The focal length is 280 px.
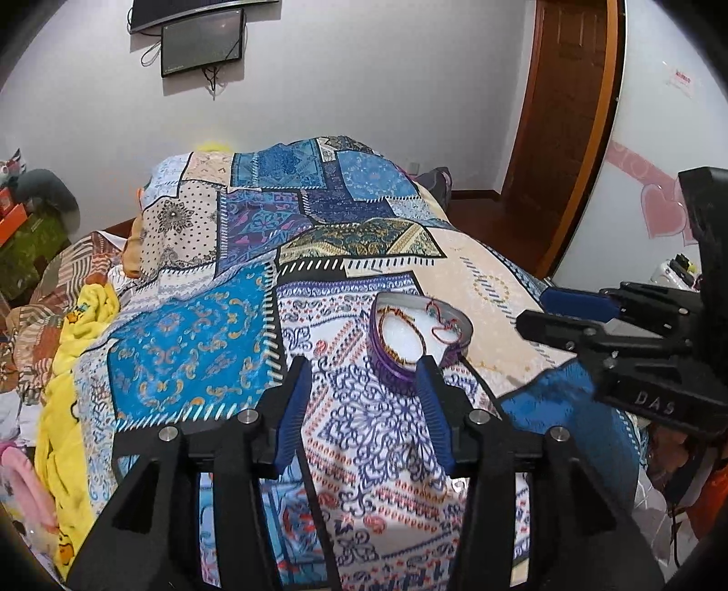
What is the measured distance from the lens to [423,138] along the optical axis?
5.124 feet

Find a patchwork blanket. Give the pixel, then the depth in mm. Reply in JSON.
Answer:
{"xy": [191, 346], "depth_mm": 241}

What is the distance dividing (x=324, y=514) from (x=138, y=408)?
19.6 cm

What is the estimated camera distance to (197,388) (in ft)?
0.675

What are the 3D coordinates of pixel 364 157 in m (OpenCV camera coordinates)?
(-0.001, -0.395, 0.751)

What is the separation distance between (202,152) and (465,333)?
2.707ft

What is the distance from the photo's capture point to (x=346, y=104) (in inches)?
49.33

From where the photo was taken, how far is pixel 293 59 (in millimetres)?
974

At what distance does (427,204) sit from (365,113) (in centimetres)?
98.9

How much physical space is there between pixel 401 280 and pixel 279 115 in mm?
1304

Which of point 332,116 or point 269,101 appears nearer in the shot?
point 269,101

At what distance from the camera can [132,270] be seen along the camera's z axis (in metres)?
0.473

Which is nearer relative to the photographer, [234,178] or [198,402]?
[198,402]

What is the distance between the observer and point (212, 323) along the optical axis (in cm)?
26.6

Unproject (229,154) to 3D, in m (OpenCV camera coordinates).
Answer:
(-0.397, -0.407, 0.678)

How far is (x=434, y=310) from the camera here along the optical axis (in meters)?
0.275

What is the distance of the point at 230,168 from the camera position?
64.1cm

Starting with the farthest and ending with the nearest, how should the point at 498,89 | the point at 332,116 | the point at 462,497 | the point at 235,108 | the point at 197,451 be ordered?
the point at 498,89
the point at 332,116
the point at 235,108
the point at 462,497
the point at 197,451
